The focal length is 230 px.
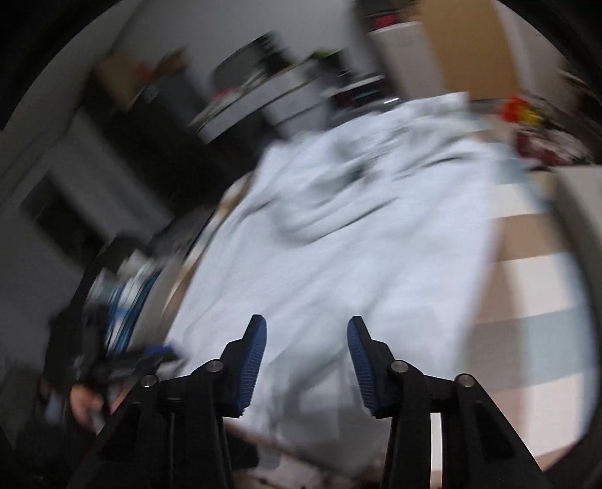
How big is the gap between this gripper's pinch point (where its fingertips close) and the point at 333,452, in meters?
0.113

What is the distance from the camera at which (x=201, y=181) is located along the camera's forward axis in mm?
1899

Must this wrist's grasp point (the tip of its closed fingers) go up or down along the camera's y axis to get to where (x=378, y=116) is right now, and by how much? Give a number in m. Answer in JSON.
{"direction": "up", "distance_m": 0.351}

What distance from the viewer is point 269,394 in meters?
0.194

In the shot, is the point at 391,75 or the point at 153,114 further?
the point at 153,114

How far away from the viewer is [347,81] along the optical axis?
126.3 centimetres

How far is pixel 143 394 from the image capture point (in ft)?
0.193

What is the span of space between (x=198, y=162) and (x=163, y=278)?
1699mm

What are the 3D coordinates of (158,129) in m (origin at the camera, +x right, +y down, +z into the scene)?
(-1.281, -1.131, 1.479)

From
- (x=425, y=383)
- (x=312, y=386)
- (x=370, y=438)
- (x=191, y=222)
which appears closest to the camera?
(x=425, y=383)

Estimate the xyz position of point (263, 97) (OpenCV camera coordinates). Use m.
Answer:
(-0.285, -1.065, 1.241)

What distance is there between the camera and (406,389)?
0.065m

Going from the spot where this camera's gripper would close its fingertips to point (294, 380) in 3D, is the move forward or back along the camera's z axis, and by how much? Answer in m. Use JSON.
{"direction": "forward", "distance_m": 0.062}

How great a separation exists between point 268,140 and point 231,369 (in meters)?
1.872

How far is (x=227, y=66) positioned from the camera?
1302mm

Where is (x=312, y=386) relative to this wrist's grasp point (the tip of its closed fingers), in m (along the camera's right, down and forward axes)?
(0.003, 0.070, 0.050)

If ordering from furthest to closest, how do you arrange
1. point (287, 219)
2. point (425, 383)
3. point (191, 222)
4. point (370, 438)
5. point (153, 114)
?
point (191, 222) > point (153, 114) > point (287, 219) > point (370, 438) > point (425, 383)

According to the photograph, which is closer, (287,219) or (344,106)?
(287,219)

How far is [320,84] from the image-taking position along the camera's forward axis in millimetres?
1317

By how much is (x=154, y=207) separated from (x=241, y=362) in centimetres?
296.8

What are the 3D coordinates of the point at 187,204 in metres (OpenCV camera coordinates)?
(-1.257, -0.593, 2.200)

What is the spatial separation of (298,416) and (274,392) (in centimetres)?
3.6

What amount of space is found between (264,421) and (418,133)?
43.2 centimetres

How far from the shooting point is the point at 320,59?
1.105 metres

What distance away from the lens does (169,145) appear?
162.1cm

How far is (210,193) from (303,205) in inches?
77.40

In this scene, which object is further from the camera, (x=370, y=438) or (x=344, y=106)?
(x=344, y=106)
